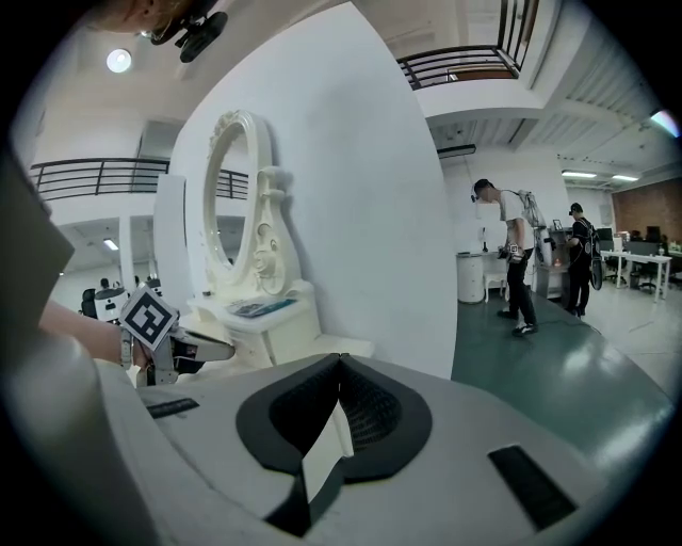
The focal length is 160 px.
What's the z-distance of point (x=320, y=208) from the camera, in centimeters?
About 33.7 centimeters.

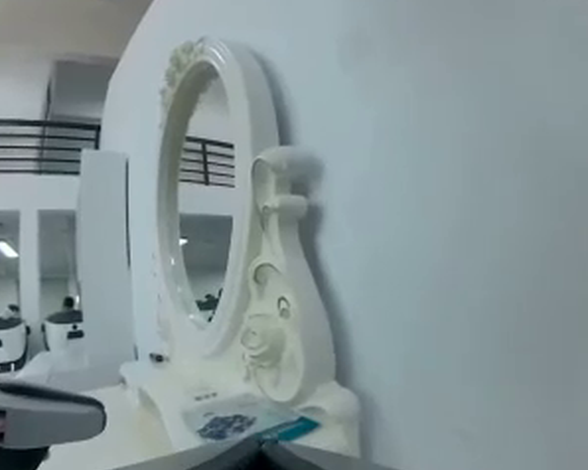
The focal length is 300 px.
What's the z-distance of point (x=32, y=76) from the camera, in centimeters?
About 324.3 centimeters.

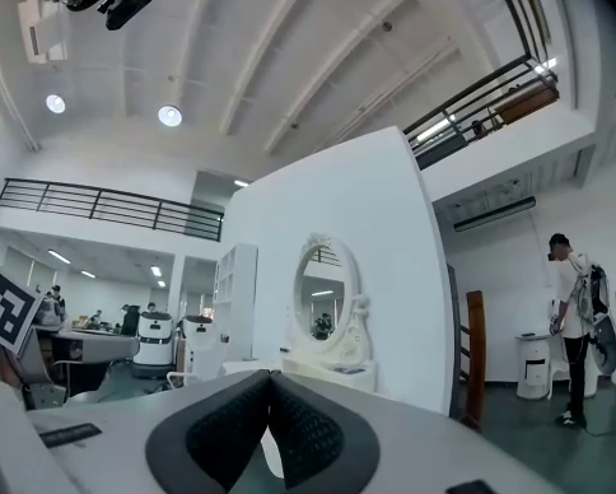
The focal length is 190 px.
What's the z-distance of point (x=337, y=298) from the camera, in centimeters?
About 104.9 centimeters.

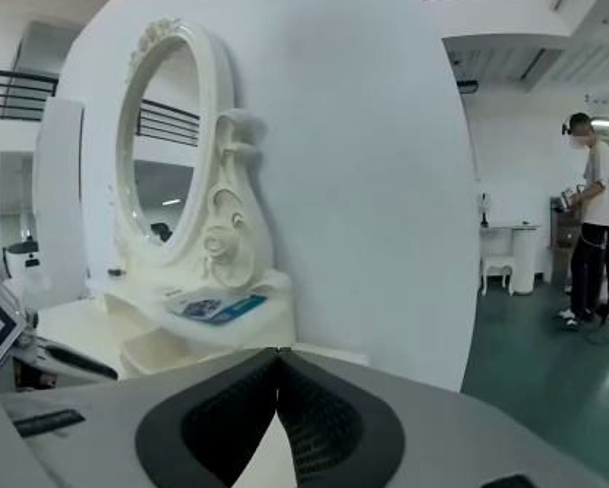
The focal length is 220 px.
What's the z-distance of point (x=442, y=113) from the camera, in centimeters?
About 25.7 centimeters.

